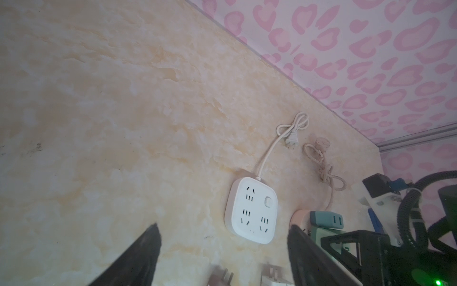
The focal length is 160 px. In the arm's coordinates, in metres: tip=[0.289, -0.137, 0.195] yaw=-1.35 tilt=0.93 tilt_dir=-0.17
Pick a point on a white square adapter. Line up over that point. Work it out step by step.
White square adapter: at (251, 210)
Spot straight below the gripper: (165, 219)
Offset right in the image ≈ 0.143 m
Offset up in the image ≈ 0.012 m
Image right, in the arm's axes = (cos(yaw), sin(yaw)) = (cos(-1.35), sin(-1.35)) = (0.219, -0.976)
Image up, in the arm's axes = (-sin(yaw), cos(yaw)) = (0.976, 0.219)
Move = offset right · image right + offset up · image up = 0.143 · (0.219, -0.976) + 0.012 · (0.976, 0.219) = (0.043, -0.137) m
Target = tip + move = (0.289, -0.137) + (0.043, -0.137) = (0.332, -0.274) m
Distance to move = √(0.043² + (-0.137)²) = 0.144 m
Lined up before moving (within 0.02 m)? 0.144 ≥ 0.02, so no
